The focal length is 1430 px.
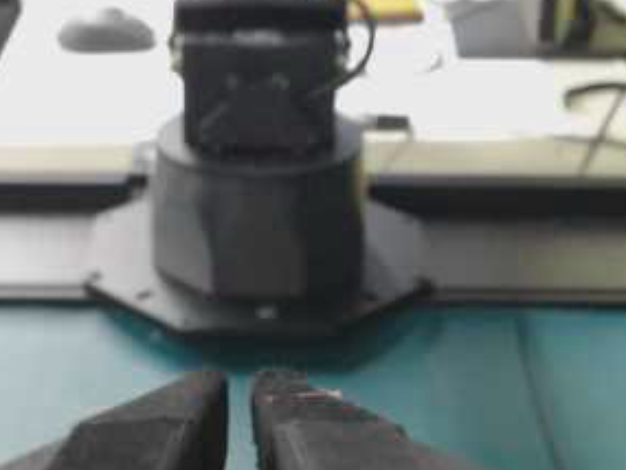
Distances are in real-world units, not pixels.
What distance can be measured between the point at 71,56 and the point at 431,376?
633 mm

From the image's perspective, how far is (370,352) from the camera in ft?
2.246

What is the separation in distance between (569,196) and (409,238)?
12.9cm

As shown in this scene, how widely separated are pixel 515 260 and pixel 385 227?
7.5cm

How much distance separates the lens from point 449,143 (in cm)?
102.3

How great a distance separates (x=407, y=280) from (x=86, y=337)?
0.528 ft

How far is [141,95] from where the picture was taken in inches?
44.17

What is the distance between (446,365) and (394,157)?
1.168ft

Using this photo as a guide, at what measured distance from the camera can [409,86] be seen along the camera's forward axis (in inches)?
44.30

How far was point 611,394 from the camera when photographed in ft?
2.169

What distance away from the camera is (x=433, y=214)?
0.826 meters

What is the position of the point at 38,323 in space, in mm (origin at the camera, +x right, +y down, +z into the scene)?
(-137, 44, 708)

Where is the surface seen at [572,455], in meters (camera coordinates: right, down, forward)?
(0.112, 0.095, 0.613)

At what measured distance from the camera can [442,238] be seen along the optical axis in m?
0.802

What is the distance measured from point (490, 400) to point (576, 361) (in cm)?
6.0

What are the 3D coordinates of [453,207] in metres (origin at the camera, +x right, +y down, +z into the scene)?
(0.081, -0.016, 0.830)

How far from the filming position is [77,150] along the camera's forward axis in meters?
1.031

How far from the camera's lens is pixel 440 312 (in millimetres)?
725
